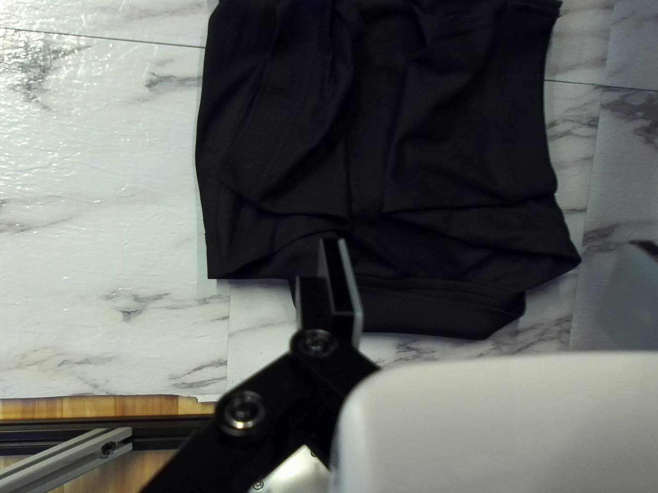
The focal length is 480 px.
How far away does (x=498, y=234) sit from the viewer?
0.397 meters

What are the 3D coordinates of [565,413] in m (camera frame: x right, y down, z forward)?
(0.034, 0.024, 0.074)

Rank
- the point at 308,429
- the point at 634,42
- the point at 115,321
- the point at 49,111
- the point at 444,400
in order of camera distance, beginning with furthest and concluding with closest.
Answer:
the point at 634,42, the point at 115,321, the point at 49,111, the point at 308,429, the point at 444,400

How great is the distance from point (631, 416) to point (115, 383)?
0.369 meters

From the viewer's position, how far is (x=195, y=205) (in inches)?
14.31

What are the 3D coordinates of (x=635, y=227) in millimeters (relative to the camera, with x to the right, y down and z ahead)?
(272, -17, 464)

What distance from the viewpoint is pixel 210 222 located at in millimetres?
353

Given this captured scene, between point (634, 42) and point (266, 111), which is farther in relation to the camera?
point (634, 42)

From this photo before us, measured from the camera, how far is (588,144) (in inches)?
17.39

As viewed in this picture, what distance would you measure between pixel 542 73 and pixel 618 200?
13.9 cm

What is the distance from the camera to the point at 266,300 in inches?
15.25

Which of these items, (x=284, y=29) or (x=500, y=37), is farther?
(x=500, y=37)

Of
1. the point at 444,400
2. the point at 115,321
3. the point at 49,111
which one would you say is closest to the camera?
the point at 444,400

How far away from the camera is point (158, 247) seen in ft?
1.182

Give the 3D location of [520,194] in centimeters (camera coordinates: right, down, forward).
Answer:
(15.0, -4.1, 40.1)

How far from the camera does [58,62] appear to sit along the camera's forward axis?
32.6 centimetres

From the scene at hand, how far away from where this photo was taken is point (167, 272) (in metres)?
0.365

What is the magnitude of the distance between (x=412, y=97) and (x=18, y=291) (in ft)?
1.086

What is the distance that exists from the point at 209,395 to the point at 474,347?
0.232 m

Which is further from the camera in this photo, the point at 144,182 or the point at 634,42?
the point at 634,42

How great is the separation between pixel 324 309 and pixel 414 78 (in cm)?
29.9

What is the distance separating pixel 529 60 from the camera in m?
0.403

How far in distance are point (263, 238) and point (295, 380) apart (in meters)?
0.256
